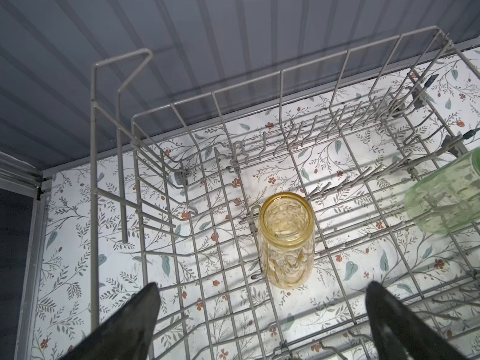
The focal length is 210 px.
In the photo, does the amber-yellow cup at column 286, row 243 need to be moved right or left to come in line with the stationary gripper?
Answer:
Left.
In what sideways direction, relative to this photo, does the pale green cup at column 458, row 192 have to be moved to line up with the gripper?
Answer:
Left.
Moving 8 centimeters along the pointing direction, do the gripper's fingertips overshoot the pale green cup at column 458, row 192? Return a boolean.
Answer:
False
